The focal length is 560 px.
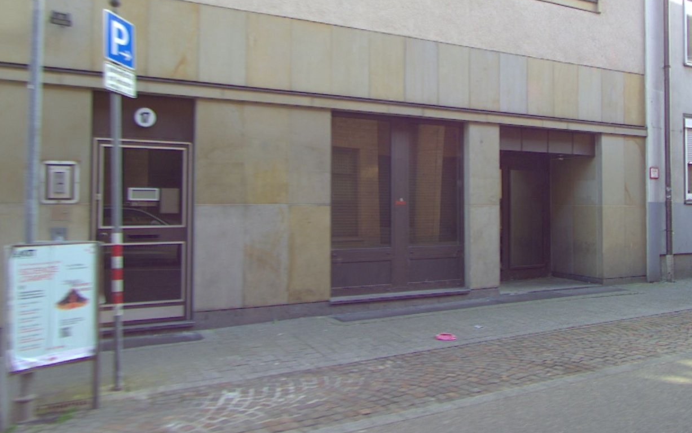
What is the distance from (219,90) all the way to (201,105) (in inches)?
11.9

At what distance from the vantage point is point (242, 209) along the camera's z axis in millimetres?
7172

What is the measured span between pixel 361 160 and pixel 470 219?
1.97 meters

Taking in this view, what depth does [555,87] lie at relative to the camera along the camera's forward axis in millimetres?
9570

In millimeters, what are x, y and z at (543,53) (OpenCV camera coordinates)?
(3454, -2717, 9472)

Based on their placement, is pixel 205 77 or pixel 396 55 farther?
pixel 396 55

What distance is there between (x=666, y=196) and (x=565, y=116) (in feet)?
9.65

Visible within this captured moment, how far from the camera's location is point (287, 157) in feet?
24.3

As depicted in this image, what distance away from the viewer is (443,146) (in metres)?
9.11

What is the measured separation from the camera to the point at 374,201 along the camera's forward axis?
855 centimetres

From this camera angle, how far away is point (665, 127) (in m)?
10.7

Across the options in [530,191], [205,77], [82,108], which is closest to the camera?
[82,108]

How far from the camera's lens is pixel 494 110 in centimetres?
894

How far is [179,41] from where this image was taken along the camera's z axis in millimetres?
6775

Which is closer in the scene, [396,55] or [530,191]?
[396,55]

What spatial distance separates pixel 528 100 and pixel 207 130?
17.8 feet

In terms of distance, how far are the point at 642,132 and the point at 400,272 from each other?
586 centimetres

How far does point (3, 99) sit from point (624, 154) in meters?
9.97

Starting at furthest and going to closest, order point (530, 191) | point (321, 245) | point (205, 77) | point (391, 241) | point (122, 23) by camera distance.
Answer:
point (530, 191)
point (391, 241)
point (321, 245)
point (205, 77)
point (122, 23)

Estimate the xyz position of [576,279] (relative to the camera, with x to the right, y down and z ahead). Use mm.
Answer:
(4240, 1108, 10206)

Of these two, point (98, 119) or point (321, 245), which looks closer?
point (98, 119)

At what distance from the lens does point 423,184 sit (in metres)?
9.02

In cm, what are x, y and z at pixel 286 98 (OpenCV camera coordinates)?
(-80, -151, 734)
